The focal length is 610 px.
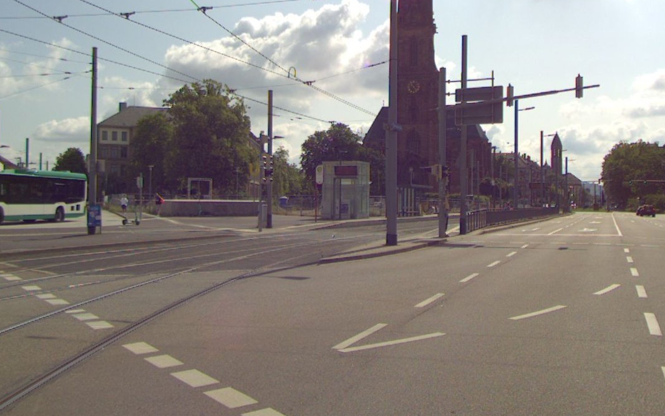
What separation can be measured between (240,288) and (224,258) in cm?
520

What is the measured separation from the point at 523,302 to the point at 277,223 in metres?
24.9

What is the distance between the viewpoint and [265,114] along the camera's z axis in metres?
33.7

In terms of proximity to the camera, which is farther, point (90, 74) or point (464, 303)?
point (90, 74)

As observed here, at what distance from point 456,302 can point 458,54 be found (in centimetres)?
2194

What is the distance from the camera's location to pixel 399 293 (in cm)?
1009

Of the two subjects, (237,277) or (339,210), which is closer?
(237,277)

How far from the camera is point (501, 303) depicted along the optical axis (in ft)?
30.5

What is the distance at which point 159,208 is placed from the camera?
182ft

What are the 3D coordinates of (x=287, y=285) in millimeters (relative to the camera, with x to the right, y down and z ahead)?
(-806, 1319, 10963)

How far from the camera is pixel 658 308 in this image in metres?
8.66

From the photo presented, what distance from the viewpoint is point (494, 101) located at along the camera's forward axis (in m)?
25.9

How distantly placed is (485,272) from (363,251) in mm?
4661

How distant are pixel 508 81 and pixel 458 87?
6.71 ft

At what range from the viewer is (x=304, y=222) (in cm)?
3410

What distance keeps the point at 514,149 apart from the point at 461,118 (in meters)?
22.9

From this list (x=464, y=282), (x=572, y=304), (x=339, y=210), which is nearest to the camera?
(x=572, y=304)

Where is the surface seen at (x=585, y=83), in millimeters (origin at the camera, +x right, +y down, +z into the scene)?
(9866, -4685, 24211)

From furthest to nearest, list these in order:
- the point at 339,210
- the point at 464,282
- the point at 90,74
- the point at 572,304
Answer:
the point at 339,210 > the point at 90,74 > the point at 464,282 > the point at 572,304

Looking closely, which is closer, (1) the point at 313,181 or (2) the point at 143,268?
(2) the point at 143,268

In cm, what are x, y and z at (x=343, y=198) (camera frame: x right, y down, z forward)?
(78, -69, 4563)

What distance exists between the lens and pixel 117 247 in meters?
18.6

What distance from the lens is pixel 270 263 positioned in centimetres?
1449
